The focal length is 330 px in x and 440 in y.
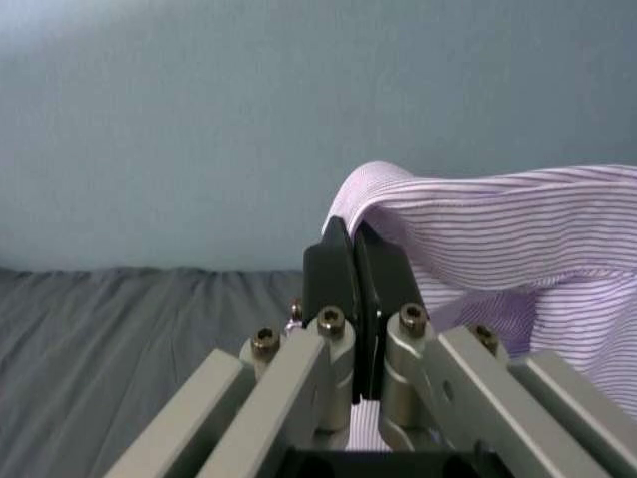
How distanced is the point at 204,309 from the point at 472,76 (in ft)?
1.52

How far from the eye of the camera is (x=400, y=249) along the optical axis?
0.12 m

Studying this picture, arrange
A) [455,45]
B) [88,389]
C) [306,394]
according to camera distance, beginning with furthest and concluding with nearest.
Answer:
[88,389] → [455,45] → [306,394]

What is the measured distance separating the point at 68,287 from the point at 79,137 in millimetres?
301

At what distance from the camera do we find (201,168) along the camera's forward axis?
19.90 inches

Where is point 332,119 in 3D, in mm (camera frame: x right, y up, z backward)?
(17, 115, -423)

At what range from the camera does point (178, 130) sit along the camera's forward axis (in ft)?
1.55

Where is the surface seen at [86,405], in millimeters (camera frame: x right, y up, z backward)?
(-351, -188, -491)

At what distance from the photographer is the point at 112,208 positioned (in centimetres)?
59.5

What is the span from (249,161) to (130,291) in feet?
1.09

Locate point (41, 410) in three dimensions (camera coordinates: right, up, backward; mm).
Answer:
(-428, -198, -502)

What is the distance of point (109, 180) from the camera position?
555 mm

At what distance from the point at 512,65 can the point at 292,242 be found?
35.7 cm

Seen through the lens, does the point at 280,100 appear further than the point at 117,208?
No

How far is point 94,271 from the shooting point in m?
0.71

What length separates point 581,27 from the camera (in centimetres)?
32.3

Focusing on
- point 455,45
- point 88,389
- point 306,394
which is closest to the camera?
point 306,394

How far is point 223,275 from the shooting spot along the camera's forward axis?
0.61m

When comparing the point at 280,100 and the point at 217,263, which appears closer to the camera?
the point at 280,100

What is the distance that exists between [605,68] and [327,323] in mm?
408

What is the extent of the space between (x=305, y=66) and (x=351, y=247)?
0.991 feet

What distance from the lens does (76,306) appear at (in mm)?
628
